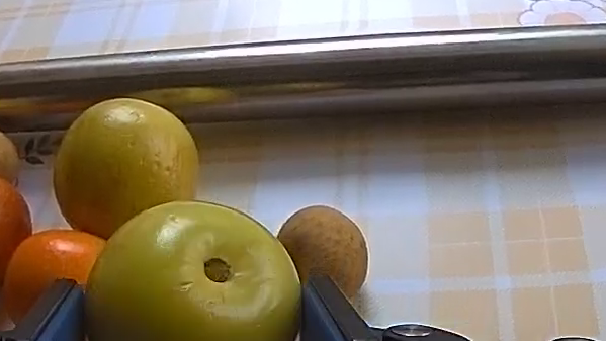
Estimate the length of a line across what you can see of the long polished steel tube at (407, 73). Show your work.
Physical size ≈ 2.5 cm
Endpoints: (405, 34), (409, 109)
Size in pixels = √((409 − 405)² + (109 − 34)²) = 75 px
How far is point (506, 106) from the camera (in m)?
0.245
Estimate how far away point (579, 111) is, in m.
0.239
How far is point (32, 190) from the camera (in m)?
0.275
